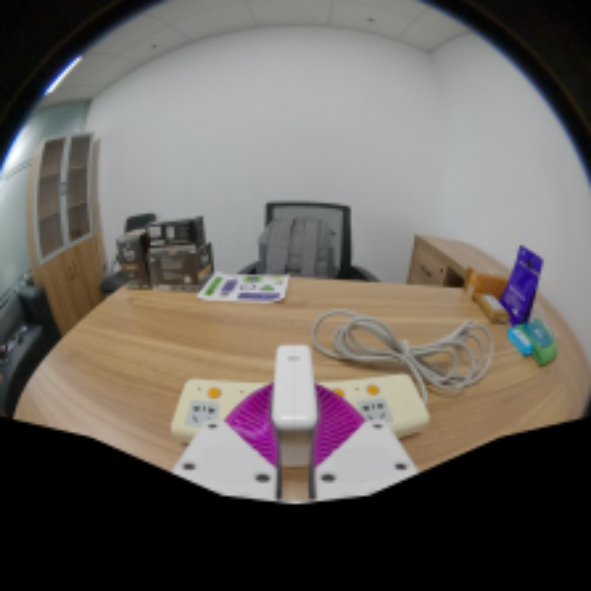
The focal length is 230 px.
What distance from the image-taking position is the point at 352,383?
239 millimetres

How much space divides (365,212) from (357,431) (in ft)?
5.240

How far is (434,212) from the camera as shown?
1.428 m

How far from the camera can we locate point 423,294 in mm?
513

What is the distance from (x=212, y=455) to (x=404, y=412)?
0.660 ft

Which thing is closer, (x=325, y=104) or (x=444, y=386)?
(x=444, y=386)

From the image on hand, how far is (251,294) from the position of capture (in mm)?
496

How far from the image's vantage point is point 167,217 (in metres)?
1.540

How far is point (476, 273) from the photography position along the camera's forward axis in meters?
0.476

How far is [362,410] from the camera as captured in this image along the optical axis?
205mm

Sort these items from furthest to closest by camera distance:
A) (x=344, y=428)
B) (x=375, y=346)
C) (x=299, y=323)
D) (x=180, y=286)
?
(x=180, y=286), (x=299, y=323), (x=375, y=346), (x=344, y=428)

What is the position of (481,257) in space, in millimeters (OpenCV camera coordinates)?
(996, -201, 921)

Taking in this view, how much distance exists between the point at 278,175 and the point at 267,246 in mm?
740

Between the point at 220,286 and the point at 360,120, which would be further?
the point at 360,120

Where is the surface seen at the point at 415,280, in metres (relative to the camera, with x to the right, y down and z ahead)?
(0.685, -0.079, 1.199)

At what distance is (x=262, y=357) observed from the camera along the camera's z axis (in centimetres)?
32.3

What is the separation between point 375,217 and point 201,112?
59.45 inches

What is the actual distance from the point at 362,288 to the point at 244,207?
1255mm

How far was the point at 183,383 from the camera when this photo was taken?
0.861 ft

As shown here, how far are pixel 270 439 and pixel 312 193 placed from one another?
61.32 inches

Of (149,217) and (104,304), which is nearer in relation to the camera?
(104,304)

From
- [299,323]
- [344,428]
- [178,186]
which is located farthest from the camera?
[178,186]

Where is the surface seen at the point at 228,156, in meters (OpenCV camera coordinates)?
(-0.467, -0.950, 1.339)
